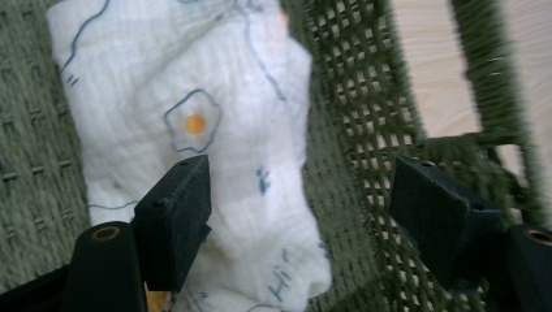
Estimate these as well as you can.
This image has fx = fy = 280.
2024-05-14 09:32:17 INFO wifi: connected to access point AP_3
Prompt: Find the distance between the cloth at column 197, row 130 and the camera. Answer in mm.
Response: 130 mm

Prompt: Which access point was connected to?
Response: The log shows a connection to AP_3.

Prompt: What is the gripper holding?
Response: The gripper doesn't appear to be holding anything.

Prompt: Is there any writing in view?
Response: Yes, the word "Hi" can be seen.

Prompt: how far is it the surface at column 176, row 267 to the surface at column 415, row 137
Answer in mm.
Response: 142 mm

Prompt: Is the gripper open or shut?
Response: The gripper is open, with its fingers apart.

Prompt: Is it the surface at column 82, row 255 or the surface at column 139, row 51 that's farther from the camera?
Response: the surface at column 139, row 51

